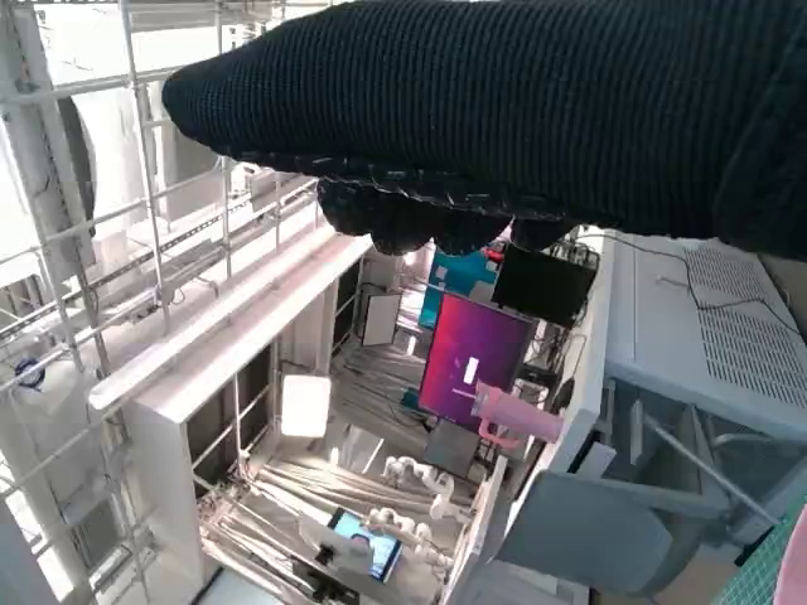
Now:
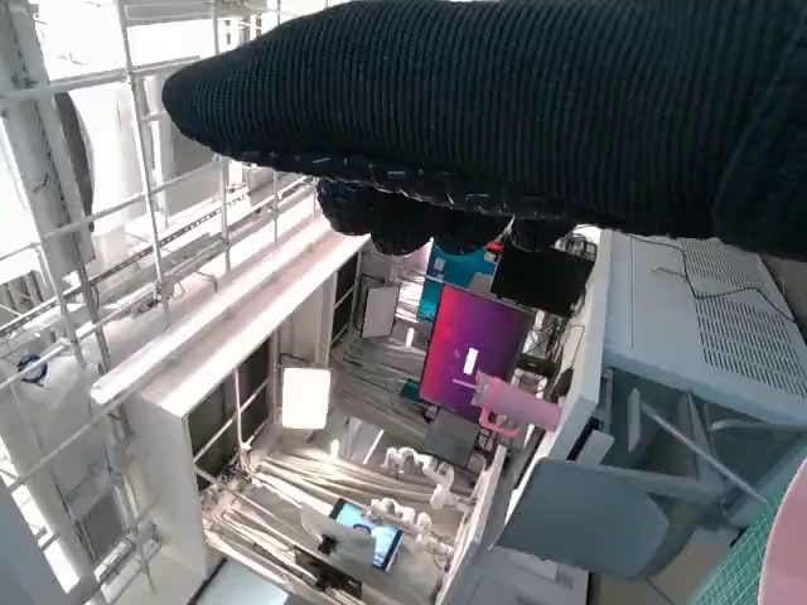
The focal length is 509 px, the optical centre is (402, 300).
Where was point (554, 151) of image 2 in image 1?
on the gripper
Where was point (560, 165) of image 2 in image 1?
on the gripper
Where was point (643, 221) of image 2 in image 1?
on the gripper
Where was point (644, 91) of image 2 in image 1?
on the gripper
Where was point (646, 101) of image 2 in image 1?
on the gripper
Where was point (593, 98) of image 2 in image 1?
on the gripper
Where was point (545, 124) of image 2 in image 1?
on the gripper
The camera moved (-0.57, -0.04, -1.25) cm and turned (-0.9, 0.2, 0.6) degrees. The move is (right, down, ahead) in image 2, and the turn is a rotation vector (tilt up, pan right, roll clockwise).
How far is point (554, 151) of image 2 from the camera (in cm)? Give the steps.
Match in image 1: it moves with the camera, so can't triangulate
Depth ≈ 6.3 cm
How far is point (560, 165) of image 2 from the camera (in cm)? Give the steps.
Match in image 1: it moves with the camera, so can't triangulate
Depth ≈ 6.4 cm
